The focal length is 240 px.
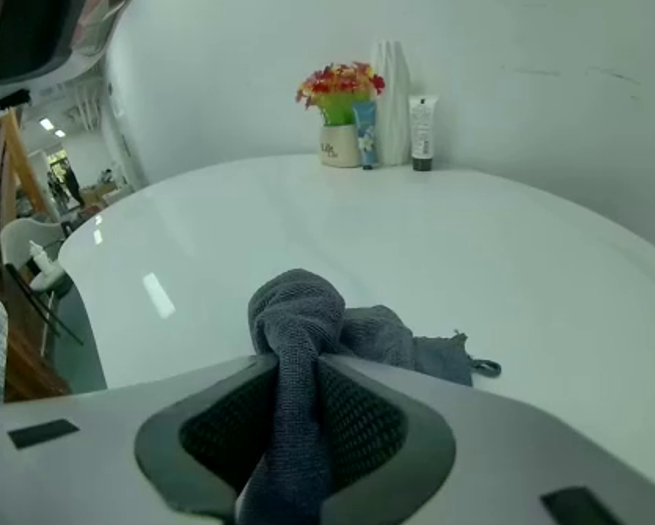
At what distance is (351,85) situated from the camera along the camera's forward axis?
34.3 cm

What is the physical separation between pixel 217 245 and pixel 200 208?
6.28 inches

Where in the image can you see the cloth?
(307, 312)

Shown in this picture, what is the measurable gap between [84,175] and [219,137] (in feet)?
11.44

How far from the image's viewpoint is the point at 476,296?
0.17m

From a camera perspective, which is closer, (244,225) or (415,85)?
(244,225)

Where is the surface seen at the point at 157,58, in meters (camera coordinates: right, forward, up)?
(-0.880, 0.805, 1.079)

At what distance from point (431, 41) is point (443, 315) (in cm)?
43.5

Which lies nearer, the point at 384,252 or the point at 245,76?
the point at 384,252

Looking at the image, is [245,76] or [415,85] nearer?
[415,85]

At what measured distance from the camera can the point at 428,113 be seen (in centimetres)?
31.3

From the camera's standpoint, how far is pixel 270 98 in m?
0.56

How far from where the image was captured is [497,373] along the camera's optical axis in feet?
0.39

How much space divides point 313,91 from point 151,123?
5.385 ft

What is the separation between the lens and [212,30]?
52.3 centimetres

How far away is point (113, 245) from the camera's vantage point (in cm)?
29.7

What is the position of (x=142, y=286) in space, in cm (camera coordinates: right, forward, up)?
(-19.9, 21.2, -3.0)

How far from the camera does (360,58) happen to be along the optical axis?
1.235ft
